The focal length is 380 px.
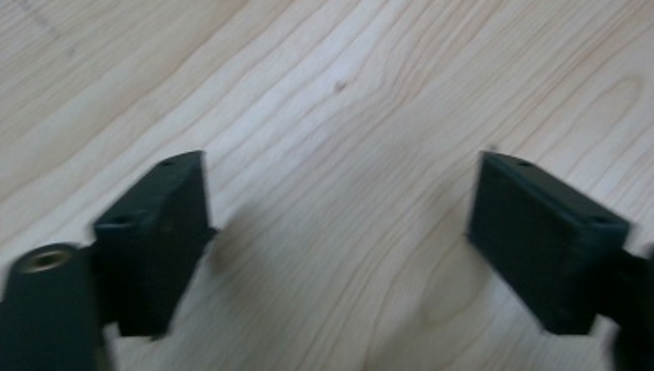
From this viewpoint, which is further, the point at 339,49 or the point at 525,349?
the point at 339,49

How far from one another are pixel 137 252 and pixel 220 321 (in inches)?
1.77

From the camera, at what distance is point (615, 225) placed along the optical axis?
62 mm

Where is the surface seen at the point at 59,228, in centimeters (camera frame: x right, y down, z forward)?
(-8.1, 1.3, 11.0)

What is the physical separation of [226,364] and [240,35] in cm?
10.8

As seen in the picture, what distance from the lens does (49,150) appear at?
11.9 centimetres

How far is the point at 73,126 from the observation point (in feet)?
0.401

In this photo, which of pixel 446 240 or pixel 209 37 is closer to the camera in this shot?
pixel 446 240

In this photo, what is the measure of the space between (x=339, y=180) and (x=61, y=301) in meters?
0.076

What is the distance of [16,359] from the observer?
45 millimetres

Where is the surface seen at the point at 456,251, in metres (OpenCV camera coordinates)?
(0.036, 0.018, 0.106)

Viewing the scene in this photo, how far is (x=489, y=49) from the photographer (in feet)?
0.426

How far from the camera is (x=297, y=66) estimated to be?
0.422 ft

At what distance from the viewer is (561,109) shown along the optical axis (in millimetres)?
121

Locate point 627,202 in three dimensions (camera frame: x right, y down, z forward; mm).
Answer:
(86, 5, 109)

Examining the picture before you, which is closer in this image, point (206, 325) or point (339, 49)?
point (206, 325)

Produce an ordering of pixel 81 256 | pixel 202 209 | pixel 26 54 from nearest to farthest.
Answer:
1. pixel 81 256
2. pixel 202 209
3. pixel 26 54

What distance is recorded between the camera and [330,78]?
0.415ft

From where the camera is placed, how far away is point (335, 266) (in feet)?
0.344

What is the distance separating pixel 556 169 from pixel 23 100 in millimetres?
177

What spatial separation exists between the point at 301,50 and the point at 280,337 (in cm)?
9.3

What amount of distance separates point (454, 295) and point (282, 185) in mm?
58

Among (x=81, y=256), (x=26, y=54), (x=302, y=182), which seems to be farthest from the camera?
(x=26, y=54)
